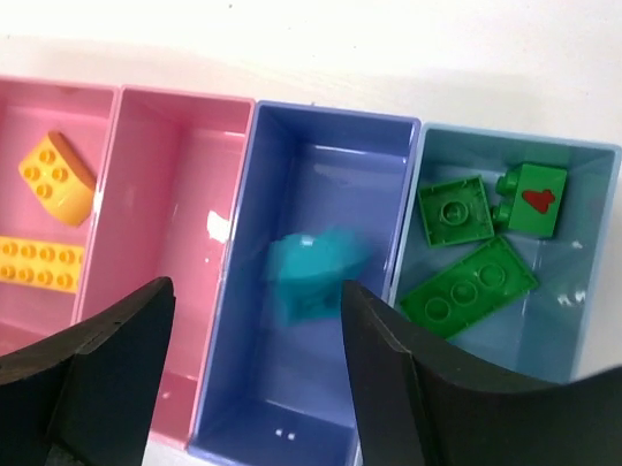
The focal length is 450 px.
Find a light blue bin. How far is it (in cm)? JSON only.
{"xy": [535, 337], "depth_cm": 21.7}
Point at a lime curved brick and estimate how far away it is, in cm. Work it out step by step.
Location: (491, 277)
Edges: (451, 267), (483, 316)
Size in the image = sqrt((483 - 451)^2 + (316 - 267)^2) = 59 px
True size: about 3.0 cm
Depth = focal length * true size / size in the image = 450 * 3.0 / 59 = 22.9 cm
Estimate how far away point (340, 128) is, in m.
0.222
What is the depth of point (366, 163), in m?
0.261
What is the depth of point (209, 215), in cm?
28.5
